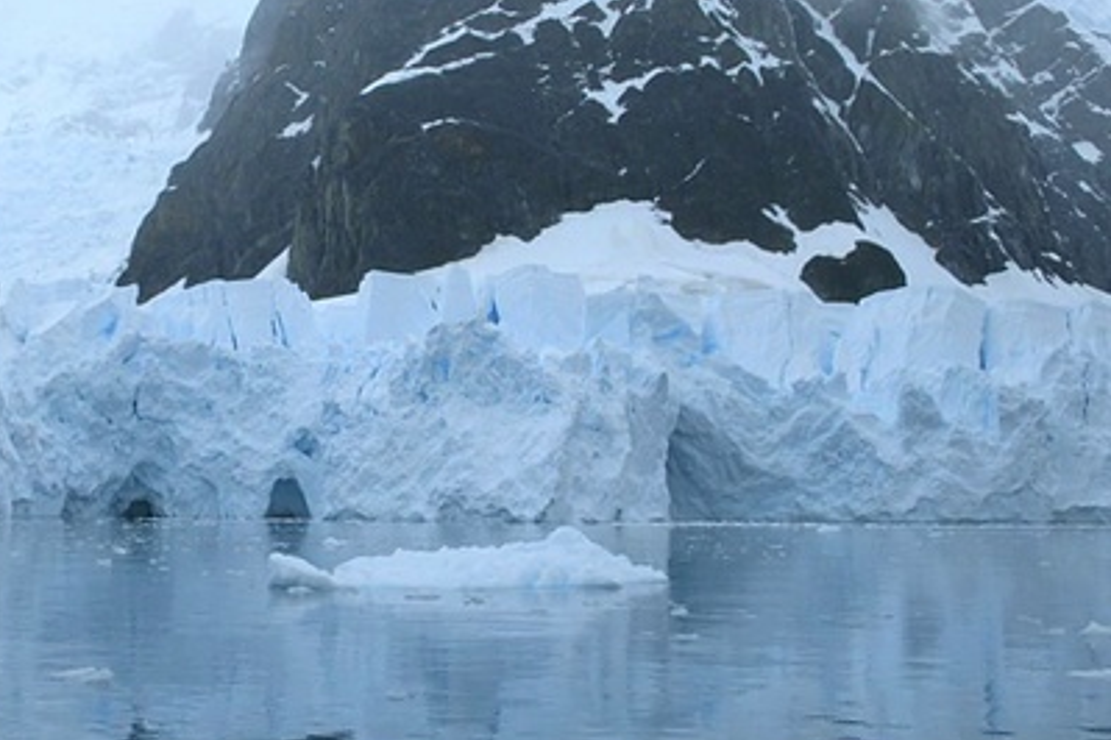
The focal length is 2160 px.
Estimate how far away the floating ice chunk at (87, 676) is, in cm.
1184.4
